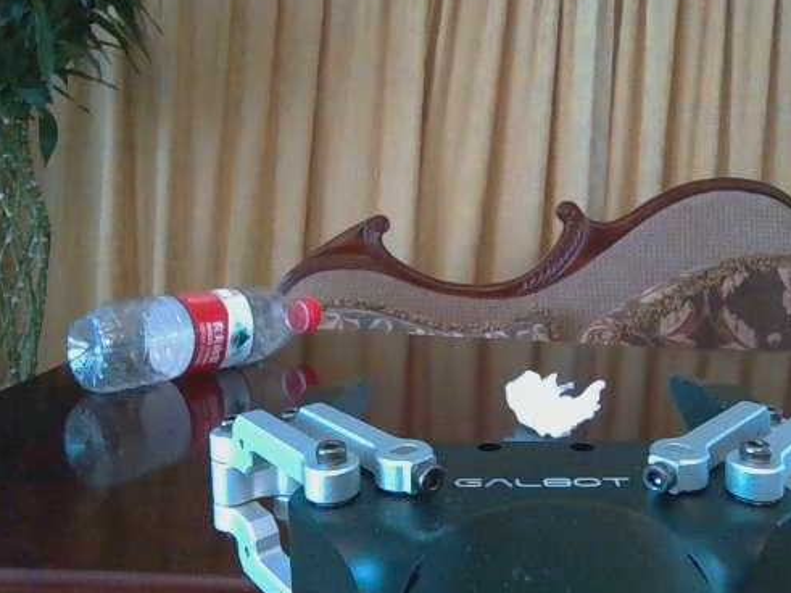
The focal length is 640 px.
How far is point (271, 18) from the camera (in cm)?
229.0
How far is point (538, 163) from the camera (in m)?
2.367
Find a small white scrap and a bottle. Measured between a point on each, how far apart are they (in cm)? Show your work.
Small white scrap: at (538, 402), depth ~ 42.6 cm
Bottle: at (126, 345), depth ~ 43.0 cm
Difference across the image ~ 28.3 cm
Depth difference = 43.0 - 42.6 = 0.4 cm
Straight-line distance = sqrt(difference across the image**2 + depth difference**2) = sqrt(28.3**2 + 0.4**2) = 28.3 cm
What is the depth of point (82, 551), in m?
0.260
